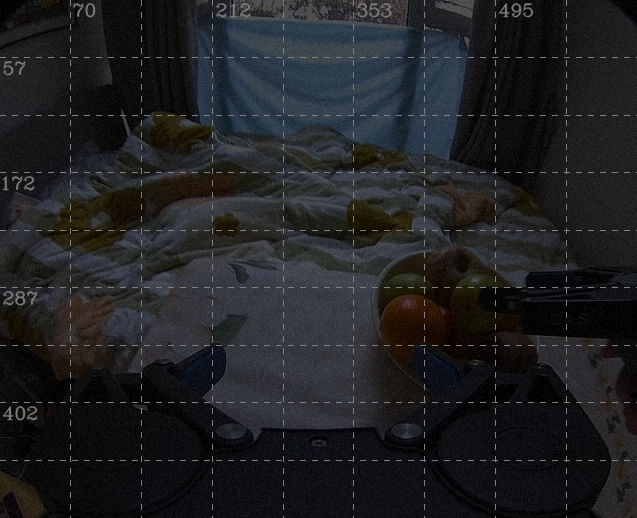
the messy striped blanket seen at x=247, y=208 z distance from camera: 70.6 cm
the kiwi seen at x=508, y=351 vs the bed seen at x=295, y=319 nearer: the kiwi
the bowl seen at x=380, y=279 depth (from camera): 30.4 cm
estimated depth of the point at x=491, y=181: 101.5 cm
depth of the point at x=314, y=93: 122.8 cm
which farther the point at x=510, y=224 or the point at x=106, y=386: the point at x=510, y=224
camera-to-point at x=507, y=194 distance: 90.3 cm
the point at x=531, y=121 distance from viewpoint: 96.2 cm
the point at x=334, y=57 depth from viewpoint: 109.4 cm
